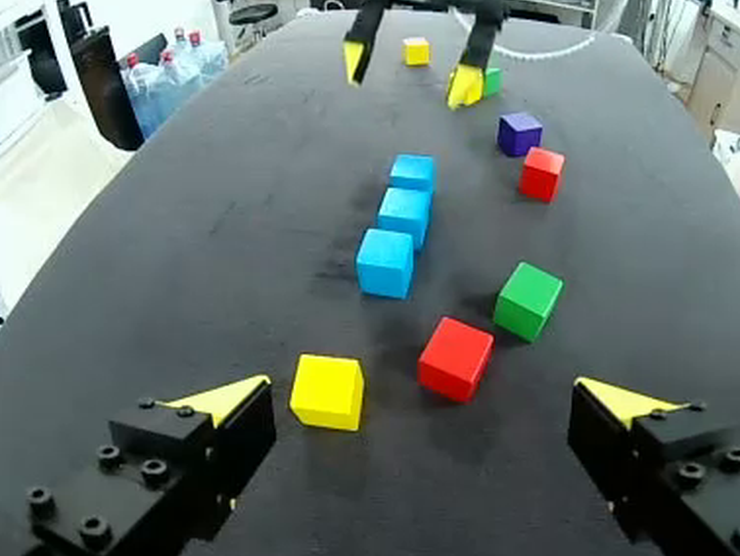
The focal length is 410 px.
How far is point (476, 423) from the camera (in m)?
0.205
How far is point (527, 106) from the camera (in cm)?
45.9
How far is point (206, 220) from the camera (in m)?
0.315
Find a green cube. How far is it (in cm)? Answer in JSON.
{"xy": [527, 298], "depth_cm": 23.0}
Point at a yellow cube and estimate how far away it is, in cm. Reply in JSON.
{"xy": [327, 392], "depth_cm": 18.8}
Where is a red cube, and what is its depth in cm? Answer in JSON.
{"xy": [455, 355], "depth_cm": 20.5}
